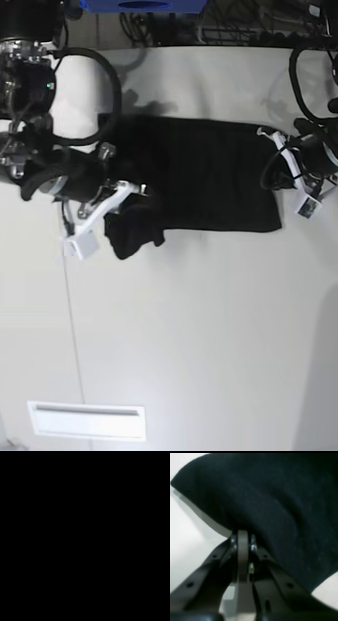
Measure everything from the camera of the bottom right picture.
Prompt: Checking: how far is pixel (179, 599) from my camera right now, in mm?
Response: 50 mm.

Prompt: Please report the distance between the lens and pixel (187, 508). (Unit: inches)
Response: 5.0 in.

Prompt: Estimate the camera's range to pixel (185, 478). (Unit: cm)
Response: 11.8 cm.

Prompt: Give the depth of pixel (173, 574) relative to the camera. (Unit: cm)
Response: 12.1 cm.

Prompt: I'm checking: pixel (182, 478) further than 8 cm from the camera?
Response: Yes.

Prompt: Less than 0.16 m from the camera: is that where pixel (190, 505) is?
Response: Yes.

